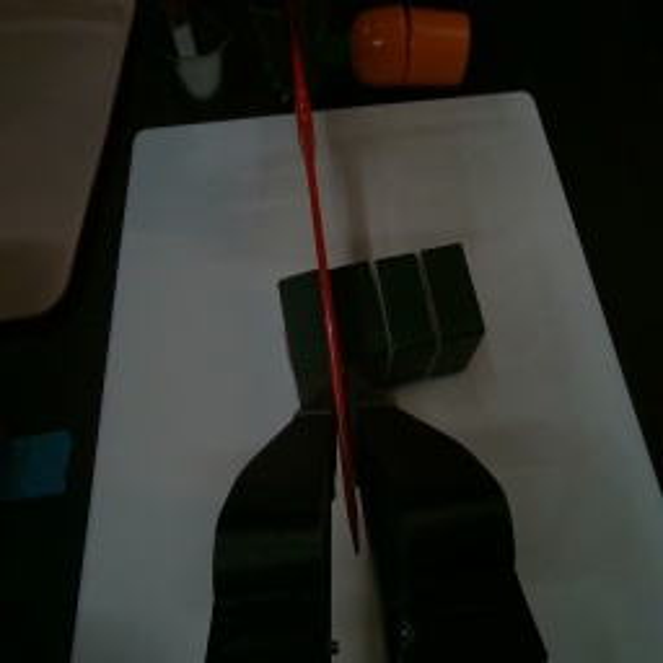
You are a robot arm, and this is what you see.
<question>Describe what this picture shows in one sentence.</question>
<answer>A dark gripper holds a thin red blade over a dark green block split into sections on a white board, with an orange object lying behind it.</answer>
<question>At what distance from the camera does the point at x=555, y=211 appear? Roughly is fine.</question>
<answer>25 centimetres</answer>
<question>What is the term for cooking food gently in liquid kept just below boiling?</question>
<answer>Simmering</answer>
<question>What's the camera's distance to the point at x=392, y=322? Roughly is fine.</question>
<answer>18 centimetres</answer>
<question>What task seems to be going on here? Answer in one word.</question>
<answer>Cutting</answer>
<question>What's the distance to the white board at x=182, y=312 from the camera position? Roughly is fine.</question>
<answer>23 centimetres</answer>
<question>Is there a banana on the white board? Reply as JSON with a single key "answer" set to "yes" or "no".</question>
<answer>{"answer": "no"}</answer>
